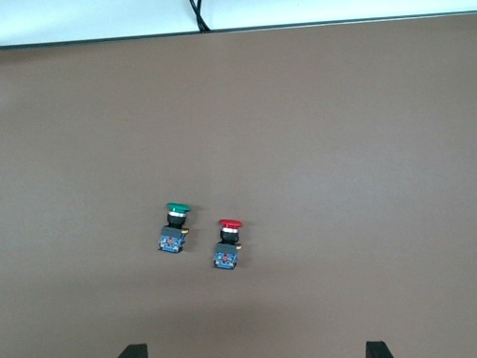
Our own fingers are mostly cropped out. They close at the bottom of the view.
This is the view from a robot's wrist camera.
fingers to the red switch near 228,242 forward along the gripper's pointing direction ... 0.431 m.
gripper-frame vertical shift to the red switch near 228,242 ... 0.038 m down.
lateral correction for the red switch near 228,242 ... Left.
